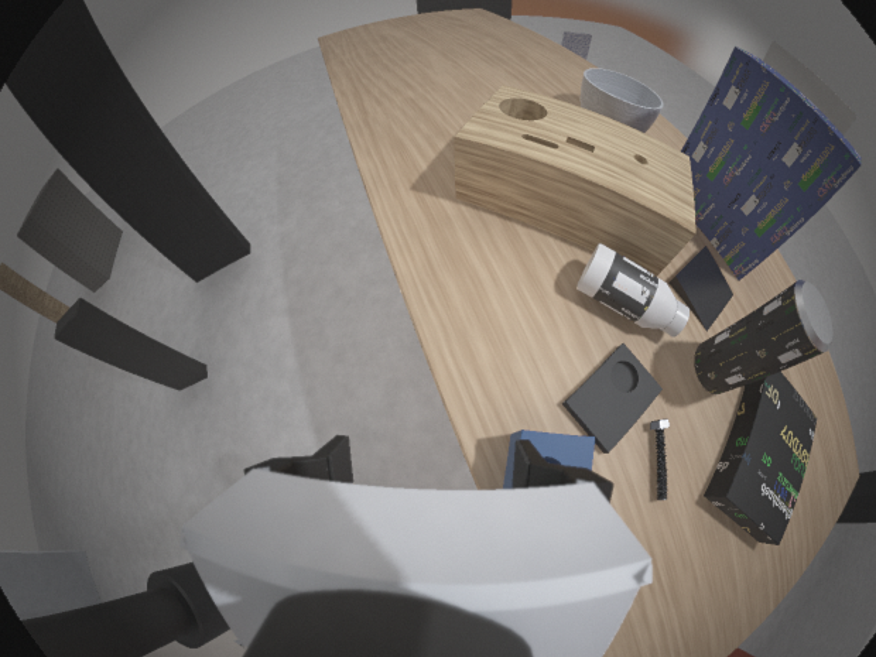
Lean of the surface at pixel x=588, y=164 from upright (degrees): 90
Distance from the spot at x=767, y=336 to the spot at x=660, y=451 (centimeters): 12
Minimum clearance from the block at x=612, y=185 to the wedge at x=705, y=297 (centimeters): 2
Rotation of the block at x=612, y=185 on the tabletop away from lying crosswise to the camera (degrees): 26
